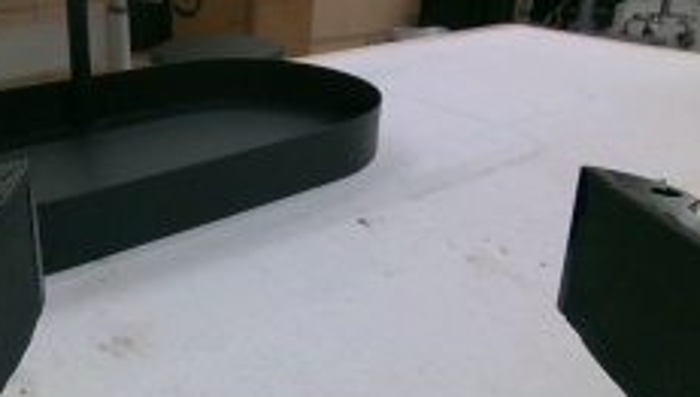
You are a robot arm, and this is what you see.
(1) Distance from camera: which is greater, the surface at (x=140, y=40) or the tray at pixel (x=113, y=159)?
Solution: I think the surface at (x=140, y=40).
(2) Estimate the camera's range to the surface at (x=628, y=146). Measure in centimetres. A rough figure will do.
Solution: That's 42 cm.
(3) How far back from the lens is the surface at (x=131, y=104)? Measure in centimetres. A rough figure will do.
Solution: Roughly 40 cm.
